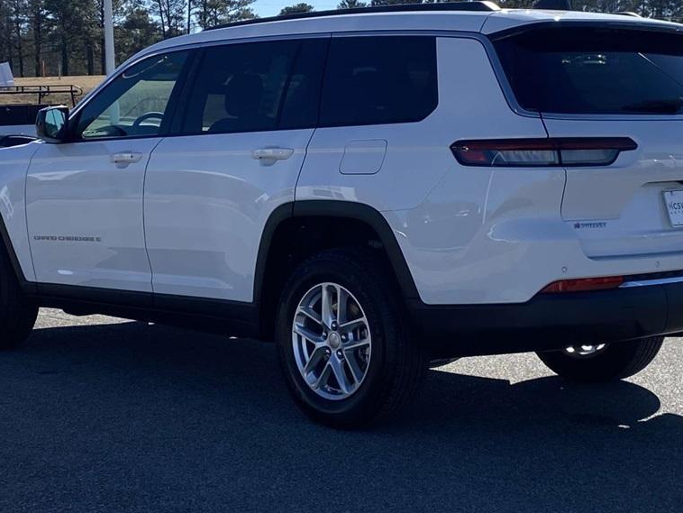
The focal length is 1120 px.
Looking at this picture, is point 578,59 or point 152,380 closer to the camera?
point 578,59

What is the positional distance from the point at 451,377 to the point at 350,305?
1.52 meters

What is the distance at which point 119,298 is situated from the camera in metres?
6.69

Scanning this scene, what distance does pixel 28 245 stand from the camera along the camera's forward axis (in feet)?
23.7

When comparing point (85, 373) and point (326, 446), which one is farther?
point (85, 373)

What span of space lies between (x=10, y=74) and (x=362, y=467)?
28527 millimetres

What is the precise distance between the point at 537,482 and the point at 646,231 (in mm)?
1229

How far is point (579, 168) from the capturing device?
4.87 m

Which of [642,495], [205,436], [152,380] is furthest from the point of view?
[152,380]

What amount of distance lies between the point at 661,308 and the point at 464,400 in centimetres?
155

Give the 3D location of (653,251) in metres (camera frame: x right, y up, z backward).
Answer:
(1.41, 0.02, -5.09)

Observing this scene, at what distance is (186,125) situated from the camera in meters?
6.36

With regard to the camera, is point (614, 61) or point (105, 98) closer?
point (614, 61)

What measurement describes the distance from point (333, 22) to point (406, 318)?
1.67 m

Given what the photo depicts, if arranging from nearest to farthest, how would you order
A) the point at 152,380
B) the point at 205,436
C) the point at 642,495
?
the point at 642,495, the point at 205,436, the point at 152,380

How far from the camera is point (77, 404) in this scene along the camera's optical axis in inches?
244

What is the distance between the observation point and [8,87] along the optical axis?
30.6 metres

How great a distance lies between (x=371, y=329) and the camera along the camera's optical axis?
5.33m

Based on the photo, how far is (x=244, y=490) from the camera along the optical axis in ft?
15.5

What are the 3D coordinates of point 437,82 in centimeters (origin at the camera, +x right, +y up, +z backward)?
(45, 81, -525)

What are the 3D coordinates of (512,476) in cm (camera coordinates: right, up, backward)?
(74, -96, -492)

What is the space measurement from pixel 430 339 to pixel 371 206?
0.68 metres

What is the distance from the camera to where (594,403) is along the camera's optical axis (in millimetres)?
6201
